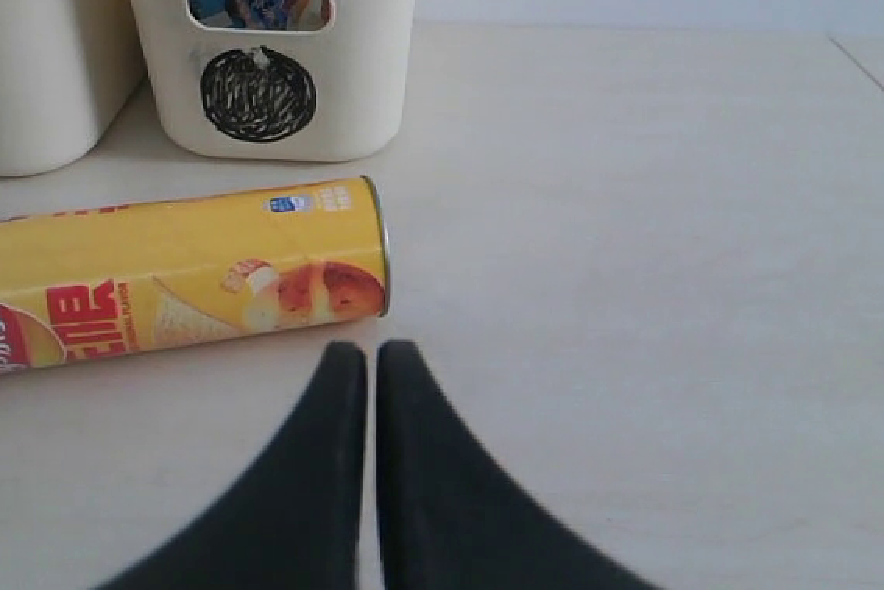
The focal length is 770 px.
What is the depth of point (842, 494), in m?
0.30
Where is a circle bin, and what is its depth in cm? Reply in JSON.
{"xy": [342, 69], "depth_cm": 43.6}
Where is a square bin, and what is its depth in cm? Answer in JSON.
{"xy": [16, 56], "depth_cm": 41.5}
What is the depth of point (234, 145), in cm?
47.2
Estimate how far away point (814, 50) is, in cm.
63.0
